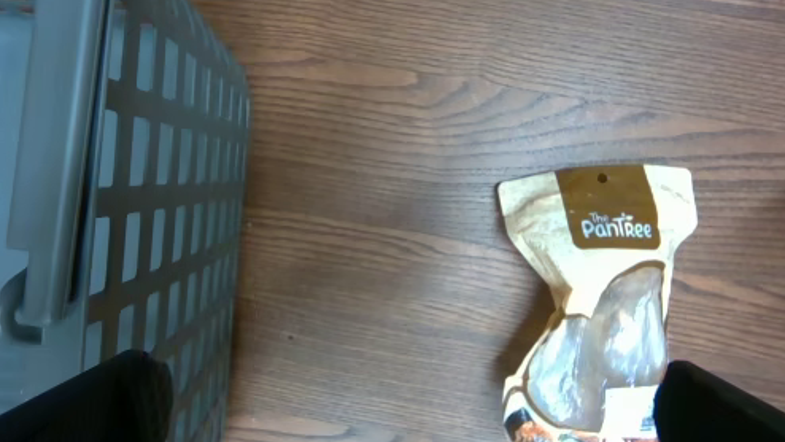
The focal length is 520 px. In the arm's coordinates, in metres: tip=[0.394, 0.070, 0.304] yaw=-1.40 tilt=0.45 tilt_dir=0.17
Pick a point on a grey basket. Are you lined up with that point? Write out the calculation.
Grey basket: at (73, 96)
Going straight down, the gripper lands at: (407, 239)
Offset right in the image ≈ -0.095 m
Offset up in the image ≈ 0.062 m
Image right, in the arm's axes = (cos(yaw), sin(yaw)) = (cos(-1.40), sin(-1.40)) = (0.170, -0.985)
Image up, in the arm's axes = (-sin(yaw), cos(yaw)) = (0.985, 0.170)
Move = offset right × image right + offset up × image up = -0.095 × (0.170, -0.985) + 0.062 × (0.985, 0.170) = (0.045, 0.104) m
New position = tip + move = (0.394, 0.070) + (0.045, 0.104) = (0.439, 0.174) m
Distance to move = √(0.045² + 0.104²) = 0.113 m
Lined up (within 0.02 m)? 0.113 ≥ 0.02, so no
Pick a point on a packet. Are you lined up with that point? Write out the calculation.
Packet: at (599, 220)
Going straight down, the gripper lands at: (407, 239)
Offset right in the image ≈ 0.139 m
Offset up in the image ≈ 0.019 m
Image right, in the arm's axes = (cos(yaw), sin(yaw)) = (cos(-1.40), sin(-1.40)) = (0.170, -0.985)
Image up, in the arm's axes = (-sin(yaw), cos(yaw)) = (0.985, 0.170)
Move = offset right × image right + offset up × image up = 0.139 × (0.170, -0.985) + 0.019 × (0.985, 0.170) = (0.042, -0.134) m
New position = tip + move = (0.394, 0.070) + (0.042, -0.134) = (0.436, -0.064) m
Distance to move = √(0.042² + (-0.134)²) = 0.140 m
Lined up (within 0.02 m)? 0.140 ≥ 0.02, so no
